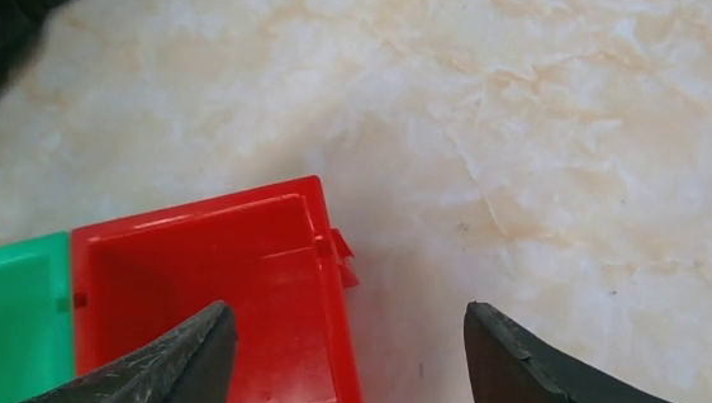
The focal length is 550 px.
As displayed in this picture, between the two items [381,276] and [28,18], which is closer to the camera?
[381,276]

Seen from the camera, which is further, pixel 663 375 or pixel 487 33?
pixel 487 33

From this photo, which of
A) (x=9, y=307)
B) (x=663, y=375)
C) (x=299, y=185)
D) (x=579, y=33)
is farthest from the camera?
(x=579, y=33)

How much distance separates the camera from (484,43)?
346 millimetres

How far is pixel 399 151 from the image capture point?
1.083 feet

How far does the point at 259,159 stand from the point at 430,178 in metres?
0.106

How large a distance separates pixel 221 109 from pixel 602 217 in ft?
0.787

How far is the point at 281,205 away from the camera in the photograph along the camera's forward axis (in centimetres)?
24.8

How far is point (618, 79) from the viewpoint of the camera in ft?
1.070

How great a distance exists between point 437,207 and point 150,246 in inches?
6.13

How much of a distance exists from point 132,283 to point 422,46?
0.221 m

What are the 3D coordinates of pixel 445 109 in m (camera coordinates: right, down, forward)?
(0.054, -0.055, 0.335)

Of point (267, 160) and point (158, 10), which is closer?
point (267, 160)

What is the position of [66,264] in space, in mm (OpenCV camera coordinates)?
(-131, 29, 248)

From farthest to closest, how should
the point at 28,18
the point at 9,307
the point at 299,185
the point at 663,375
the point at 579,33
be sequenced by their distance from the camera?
the point at 28,18 → the point at 579,33 → the point at 9,307 → the point at 663,375 → the point at 299,185

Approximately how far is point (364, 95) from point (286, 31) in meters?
0.073

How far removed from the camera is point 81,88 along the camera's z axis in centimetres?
37.8

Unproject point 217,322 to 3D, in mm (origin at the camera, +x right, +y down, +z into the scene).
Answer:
(-33, 29, 130)

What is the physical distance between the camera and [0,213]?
355mm

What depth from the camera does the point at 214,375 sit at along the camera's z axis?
125 millimetres

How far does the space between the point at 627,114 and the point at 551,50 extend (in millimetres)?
60

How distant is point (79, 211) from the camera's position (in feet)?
1.142

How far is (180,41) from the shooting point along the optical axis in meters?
0.379
